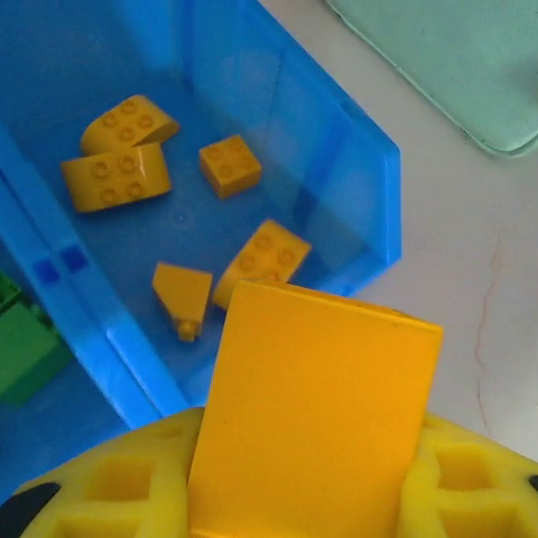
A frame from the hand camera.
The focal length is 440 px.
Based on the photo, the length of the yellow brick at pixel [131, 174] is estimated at sixty-one millimetres.
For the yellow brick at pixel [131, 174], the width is thirty-four millimetres.
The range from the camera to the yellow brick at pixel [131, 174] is two hundred seventy-eight millimetres.
